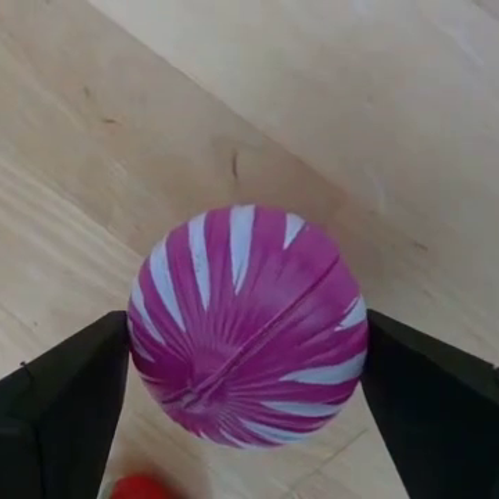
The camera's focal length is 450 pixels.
(1) Is the striped magenta fruit more than 3 inches wide, edge to edge?
Solution: no
(2) Guess how far the striped magenta fruit is from the lens.
Solution: 3.4 inches
